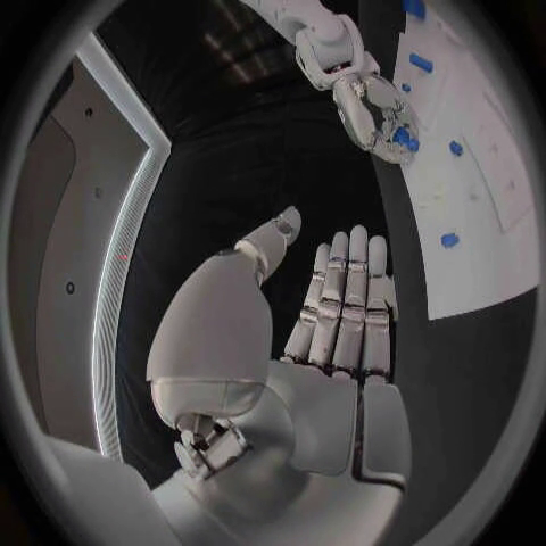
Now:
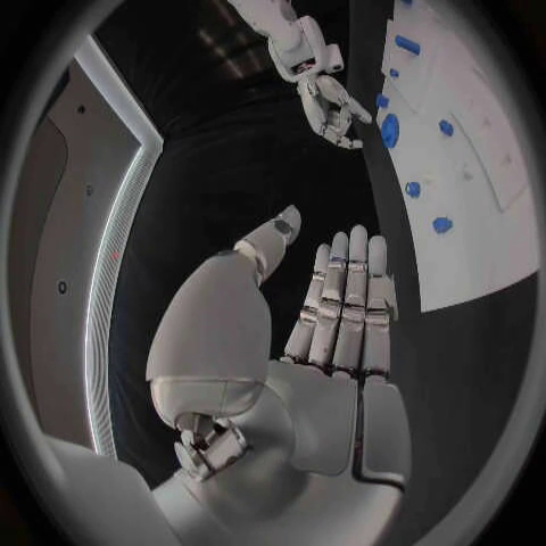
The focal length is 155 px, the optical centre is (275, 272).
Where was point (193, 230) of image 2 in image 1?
[202, 233]
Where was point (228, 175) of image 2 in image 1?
[236, 180]
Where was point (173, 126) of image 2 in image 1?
[181, 129]
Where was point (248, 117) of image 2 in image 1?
[256, 121]
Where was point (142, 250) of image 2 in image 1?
[151, 252]
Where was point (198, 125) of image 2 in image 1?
[206, 128]
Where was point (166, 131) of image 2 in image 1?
[174, 134]
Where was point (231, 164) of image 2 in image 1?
[240, 168]
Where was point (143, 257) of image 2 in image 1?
[152, 259]
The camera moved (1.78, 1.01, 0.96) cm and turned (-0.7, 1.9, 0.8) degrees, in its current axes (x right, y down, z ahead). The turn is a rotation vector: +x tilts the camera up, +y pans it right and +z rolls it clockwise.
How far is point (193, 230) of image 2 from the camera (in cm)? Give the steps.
In image 1: (202, 233)
Lens distortion: too large to triangulate
Depth by eye ≈ 83.0 cm
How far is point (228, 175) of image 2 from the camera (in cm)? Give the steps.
In image 1: (236, 180)
Lens distortion: too large to triangulate
Depth by eye ≈ 90.1 cm
